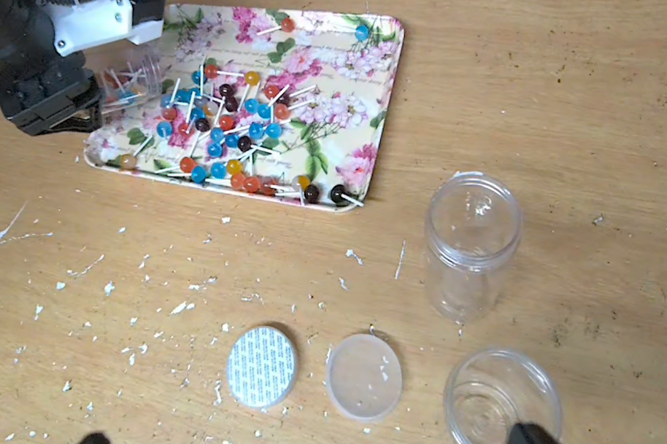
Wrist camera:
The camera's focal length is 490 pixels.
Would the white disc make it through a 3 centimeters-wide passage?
Nope
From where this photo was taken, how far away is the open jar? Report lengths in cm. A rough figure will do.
Its depth is about 34 centimeters.
